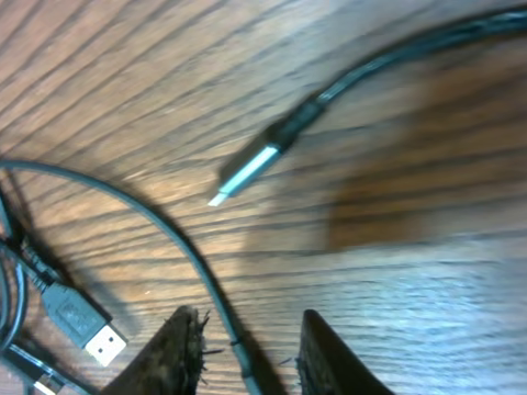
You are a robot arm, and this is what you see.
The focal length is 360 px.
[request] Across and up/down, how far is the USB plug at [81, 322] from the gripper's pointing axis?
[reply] 0.083 meters to the left, 0.054 meters down
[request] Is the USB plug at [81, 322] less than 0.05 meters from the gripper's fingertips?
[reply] nope
